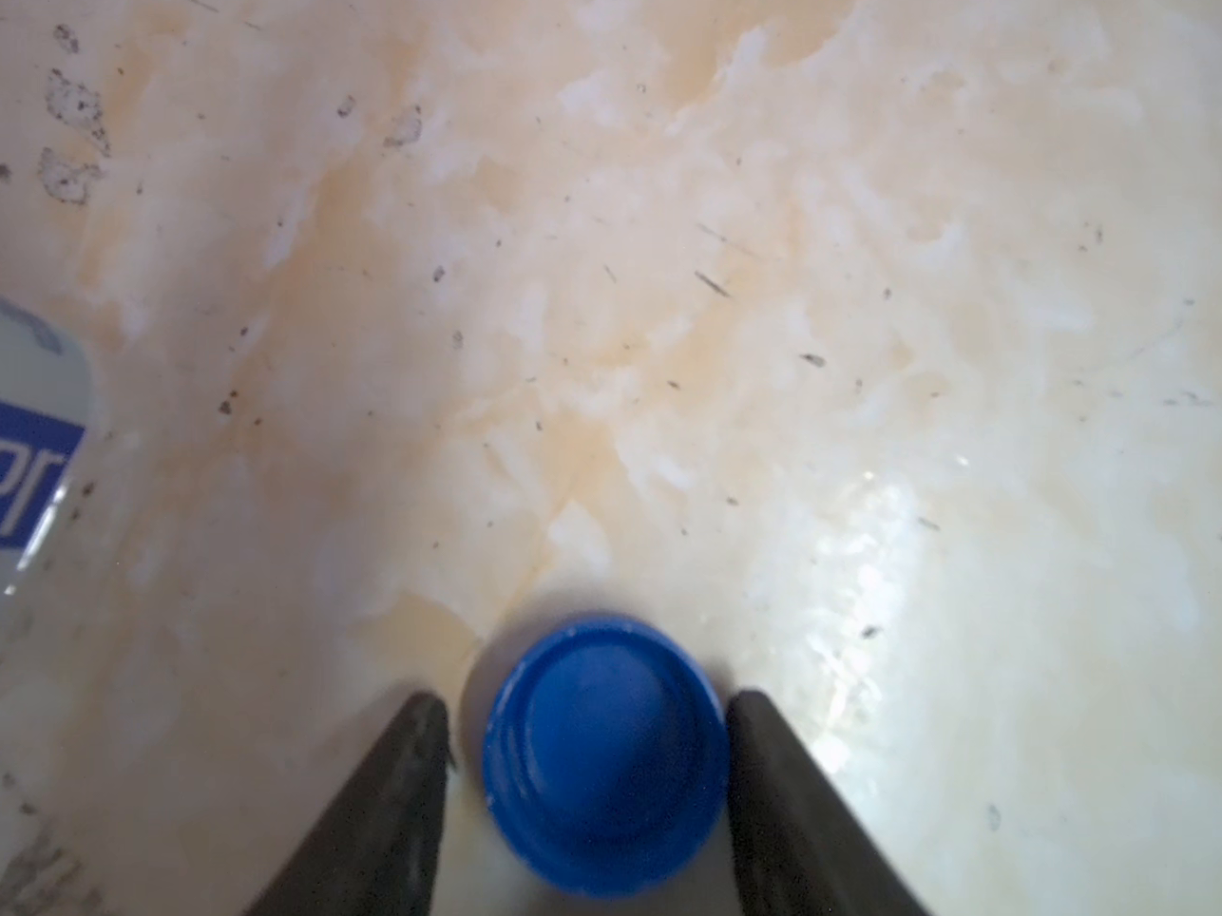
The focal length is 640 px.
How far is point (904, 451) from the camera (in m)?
0.107
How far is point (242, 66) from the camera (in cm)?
12.7
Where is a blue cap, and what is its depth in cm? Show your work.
Pixel: (608, 751)
Edges: (515, 850), (697, 667)
Size in the image = √((697 - 515)² + (850 - 667)²) = 258 px
Real size ≈ 3.4 cm
Depth = focal length × real size / size in the image = 640 × 3.4 / 258 = 8.4 cm
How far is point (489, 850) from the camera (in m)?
0.092
